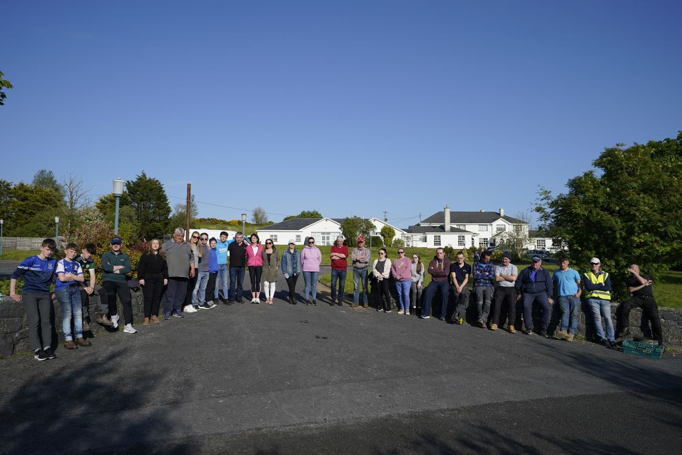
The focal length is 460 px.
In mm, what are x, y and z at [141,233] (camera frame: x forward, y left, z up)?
(53062, 23217, -680)

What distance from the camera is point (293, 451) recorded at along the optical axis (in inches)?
161

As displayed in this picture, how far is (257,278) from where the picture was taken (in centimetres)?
1299

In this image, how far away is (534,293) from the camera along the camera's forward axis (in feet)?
33.4

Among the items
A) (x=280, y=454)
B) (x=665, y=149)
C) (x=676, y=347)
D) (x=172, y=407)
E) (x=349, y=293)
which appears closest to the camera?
(x=280, y=454)

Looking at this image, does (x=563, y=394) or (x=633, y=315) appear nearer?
(x=563, y=394)

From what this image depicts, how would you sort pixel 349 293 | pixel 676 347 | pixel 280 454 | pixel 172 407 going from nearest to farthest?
pixel 280 454
pixel 172 407
pixel 676 347
pixel 349 293

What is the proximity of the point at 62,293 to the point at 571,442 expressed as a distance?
750cm

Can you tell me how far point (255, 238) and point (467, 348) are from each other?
681 cm

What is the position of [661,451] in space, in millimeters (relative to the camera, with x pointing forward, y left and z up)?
(4207, -2958, -2062)

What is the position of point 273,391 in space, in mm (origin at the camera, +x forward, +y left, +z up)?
(5695, 841, -2054)

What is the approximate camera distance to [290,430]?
179 inches

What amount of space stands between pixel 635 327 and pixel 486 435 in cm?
689

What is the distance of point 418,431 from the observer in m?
4.58

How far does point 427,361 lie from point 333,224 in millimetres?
66830

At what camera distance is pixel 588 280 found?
9.73 metres

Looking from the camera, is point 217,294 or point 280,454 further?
point 217,294

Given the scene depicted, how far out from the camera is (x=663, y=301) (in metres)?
18.2

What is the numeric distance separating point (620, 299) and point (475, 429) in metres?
10.8

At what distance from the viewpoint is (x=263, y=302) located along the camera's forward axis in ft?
43.1

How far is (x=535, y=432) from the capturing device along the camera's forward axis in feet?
15.1

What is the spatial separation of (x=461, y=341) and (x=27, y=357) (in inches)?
293

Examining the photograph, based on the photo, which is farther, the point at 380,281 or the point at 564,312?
the point at 380,281
